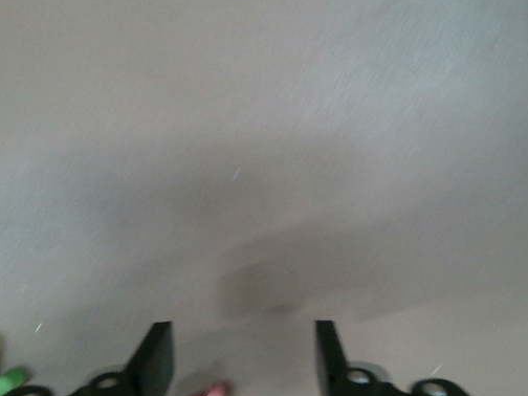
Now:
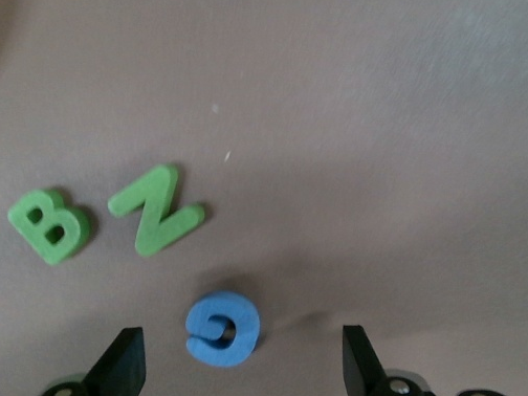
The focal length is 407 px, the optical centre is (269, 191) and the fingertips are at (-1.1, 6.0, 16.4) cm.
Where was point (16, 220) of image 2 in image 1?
out of view
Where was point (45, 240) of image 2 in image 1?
out of view
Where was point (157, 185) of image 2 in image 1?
out of view
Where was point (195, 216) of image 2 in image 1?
[8, 384]
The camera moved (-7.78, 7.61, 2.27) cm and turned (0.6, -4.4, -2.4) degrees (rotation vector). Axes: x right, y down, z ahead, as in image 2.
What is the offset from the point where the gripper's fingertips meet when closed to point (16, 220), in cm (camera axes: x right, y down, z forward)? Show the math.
Match in image 1: out of view, so can't triangulate
Depth ≈ 18.0 cm
Right of the camera = (x - centre x) * depth / focal length = (16 - 269) * 18.0 / 407 = -11.2 cm
Down from the camera = (y - centre y) * depth / focal length = (220 - 191) * 18.0 / 407 = 1.3 cm
From the fingertips = (right, down, depth) - fingertips = (-11.2, 1.3, 18.0) - (-1.1, 6.0, 16.4) = (-10.1, -4.7, 1.6) cm
Between the fingers? no
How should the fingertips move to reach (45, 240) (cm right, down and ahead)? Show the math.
Match in image 1: out of view, so can't triangulate
Depth ≈ 18.0 cm
Right of the camera = (x - centre x) * depth / focal length = (45 - 269) * 18.0 / 407 = -9.9 cm
Down from the camera = (y - centre y) * depth / focal length = (240 - 191) * 18.0 / 407 = 2.2 cm
From the fingertips = (right, down, depth) - fingertips = (-9.9, 2.2, 18.0) - (-1.1, 6.0, 16.4) = (-8.8, -3.8, 1.6) cm
Between the fingers? no
